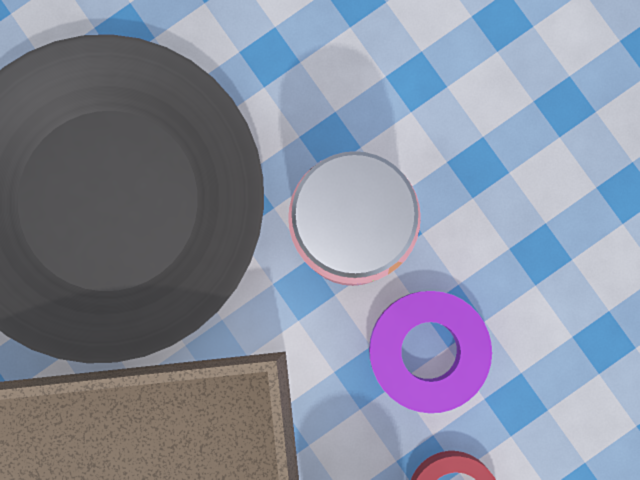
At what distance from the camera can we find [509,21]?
0.530 metres

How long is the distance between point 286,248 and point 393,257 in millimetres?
125

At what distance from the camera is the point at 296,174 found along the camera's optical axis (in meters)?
0.527

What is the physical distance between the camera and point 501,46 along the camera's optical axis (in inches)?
20.82

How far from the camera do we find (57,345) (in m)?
0.505

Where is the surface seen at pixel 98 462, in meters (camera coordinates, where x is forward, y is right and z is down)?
(0.518, -0.123, 0.124)

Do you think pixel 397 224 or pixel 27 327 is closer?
pixel 397 224

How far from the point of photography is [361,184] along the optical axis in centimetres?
41.4

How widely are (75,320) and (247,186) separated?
120 millimetres

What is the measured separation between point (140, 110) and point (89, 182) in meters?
0.050

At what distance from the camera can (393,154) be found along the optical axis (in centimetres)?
52.7

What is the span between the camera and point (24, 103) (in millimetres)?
520

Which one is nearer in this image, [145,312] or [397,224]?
[397,224]

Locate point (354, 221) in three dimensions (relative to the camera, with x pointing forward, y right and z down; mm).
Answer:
(413, 15, -8)

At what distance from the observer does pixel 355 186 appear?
41.4cm

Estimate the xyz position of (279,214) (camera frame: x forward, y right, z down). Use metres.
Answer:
(0.526, -0.023, -0.014)

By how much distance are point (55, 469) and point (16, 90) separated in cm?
21.2

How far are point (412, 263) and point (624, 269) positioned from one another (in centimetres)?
11.8

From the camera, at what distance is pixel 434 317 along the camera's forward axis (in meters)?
0.502

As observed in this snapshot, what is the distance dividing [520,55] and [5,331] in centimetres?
32.4

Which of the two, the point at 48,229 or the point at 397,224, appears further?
the point at 48,229
